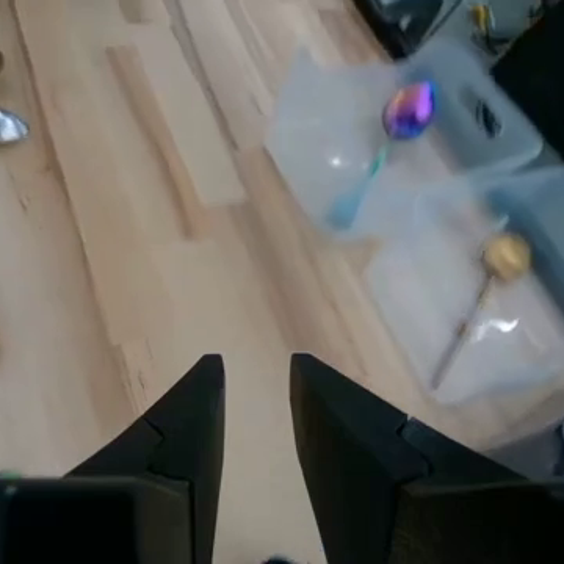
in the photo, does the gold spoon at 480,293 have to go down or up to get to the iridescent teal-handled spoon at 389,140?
Up
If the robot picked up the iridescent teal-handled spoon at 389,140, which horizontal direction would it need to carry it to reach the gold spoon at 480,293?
Right
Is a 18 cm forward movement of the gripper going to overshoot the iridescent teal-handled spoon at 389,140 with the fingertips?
No
